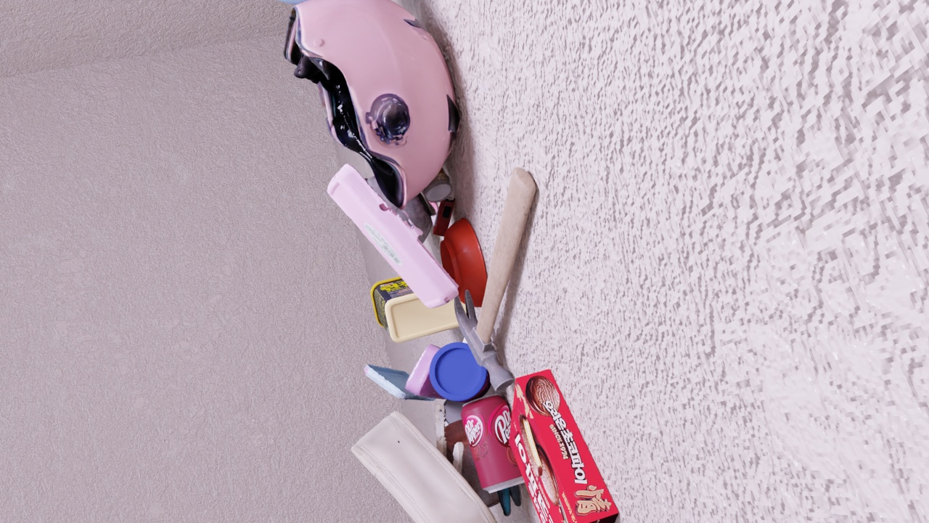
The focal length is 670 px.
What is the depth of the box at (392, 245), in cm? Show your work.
Edges: (338, 171), (450, 301)
Real size ≈ 21.3 cm
Apparent size = √((450 - 338)² + (301 - 171)²) = 172 px
Depth = focal length · real size / apparent size = 670 · 21.3 / 172 = 83.0 cm
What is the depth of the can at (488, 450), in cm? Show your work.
Edges: (481, 398), (506, 488)
Real size ≈ 12.0 cm
Apparent size = √((506 - 481)² + (488 - 398)²) = 93 px
Depth = focal length · real size / apparent size = 670 · 12.0 / 93 = 86.5 cm
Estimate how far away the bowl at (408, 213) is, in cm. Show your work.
Edges: (370, 177), (426, 237)
Real size ≈ 13.3 cm
Apparent size = √((426 - 370)² + (237 - 177)²) = 82 px
Depth = focal length · real size / apparent size = 670 · 13.3 / 82 = 108.7 cm
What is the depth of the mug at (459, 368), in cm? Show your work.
Edges: (428, 374), (488, 374)
Real size ≈ 8.0 cm
Apparent size = 488 - 428 = 60 px
Depth = focal length · real size / apparent size = 670 · 8.0 / 60 = 89.3 cm
